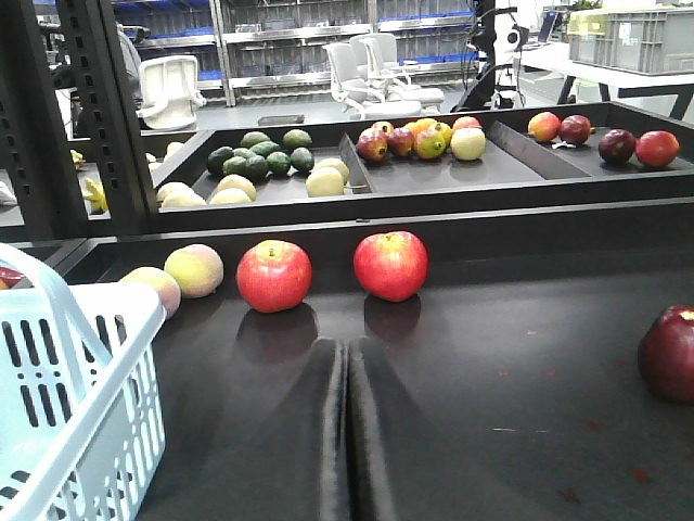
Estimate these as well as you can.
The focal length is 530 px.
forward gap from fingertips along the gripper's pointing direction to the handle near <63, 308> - 17.5 centimeters
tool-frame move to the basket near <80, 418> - left 14.9 centimeters, down 13.2 centimeters, forward 15.2 centimeters
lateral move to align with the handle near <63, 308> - left 15.9 centimeters
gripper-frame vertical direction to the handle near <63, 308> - down
